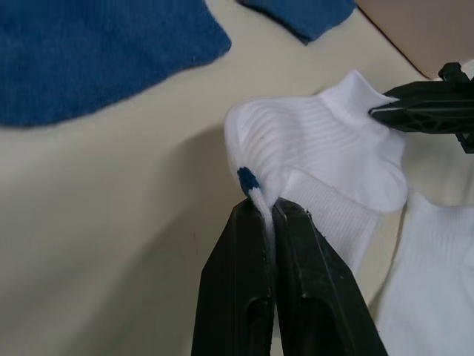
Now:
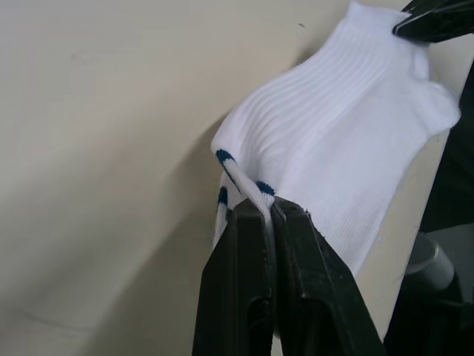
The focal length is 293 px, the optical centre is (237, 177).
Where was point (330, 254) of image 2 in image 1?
on the gripper
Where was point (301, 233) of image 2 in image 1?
on the gripper
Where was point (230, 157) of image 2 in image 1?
moved
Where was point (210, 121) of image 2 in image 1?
hidden
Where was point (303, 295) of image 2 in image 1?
on the gripper
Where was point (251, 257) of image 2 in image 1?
on the gripper
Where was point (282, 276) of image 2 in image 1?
on the gripper
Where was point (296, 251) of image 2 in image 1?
on the gripper
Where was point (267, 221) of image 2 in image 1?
on the gripper
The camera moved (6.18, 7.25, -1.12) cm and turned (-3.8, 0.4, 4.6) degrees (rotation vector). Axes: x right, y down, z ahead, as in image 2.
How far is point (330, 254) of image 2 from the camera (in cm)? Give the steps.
Same point in image 1: it moves with the camera, so can't triangulate
Estimated depth ≈ 6.6 cm
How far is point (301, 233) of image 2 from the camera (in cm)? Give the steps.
Same point in image 1: it moves with the camera, so can't triangulate
Estimated depth ≈ 6.9 cm
